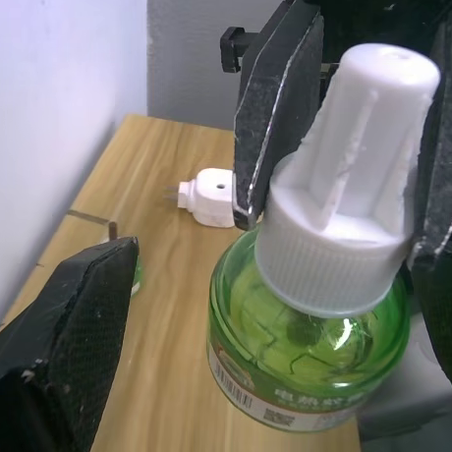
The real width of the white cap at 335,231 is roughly 1.0in.
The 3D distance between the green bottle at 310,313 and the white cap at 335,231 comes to 0.9in.
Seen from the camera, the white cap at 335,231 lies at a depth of 2.6in.
